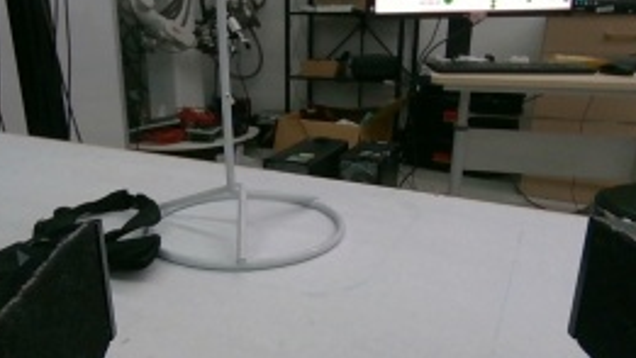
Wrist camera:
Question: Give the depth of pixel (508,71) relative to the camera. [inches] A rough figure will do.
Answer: 58in

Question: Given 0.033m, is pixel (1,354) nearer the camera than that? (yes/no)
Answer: no

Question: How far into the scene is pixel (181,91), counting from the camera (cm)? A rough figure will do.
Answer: 320cm

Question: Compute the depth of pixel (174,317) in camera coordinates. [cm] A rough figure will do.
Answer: 25cm

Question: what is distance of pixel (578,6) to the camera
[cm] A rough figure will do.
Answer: 167cm

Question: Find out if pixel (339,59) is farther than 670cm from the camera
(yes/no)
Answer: no

